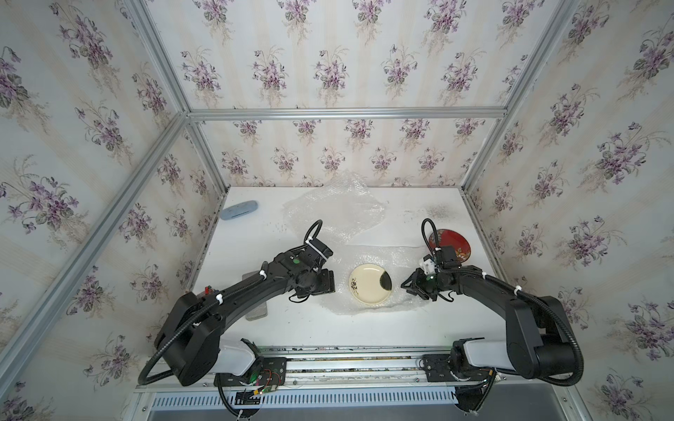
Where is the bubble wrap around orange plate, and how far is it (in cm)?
(344, 203), 114.5 cm
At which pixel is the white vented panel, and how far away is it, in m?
(419, 398), 0.710 m
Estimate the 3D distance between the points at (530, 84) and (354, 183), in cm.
72.2
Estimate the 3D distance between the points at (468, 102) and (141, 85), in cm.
108.9
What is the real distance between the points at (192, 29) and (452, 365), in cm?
124.3
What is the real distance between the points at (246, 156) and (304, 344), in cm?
79.7
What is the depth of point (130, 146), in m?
0.72
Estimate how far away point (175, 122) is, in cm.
87.9
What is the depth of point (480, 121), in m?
1.02
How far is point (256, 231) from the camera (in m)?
1.08
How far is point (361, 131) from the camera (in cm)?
105.5
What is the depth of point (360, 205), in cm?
112.4
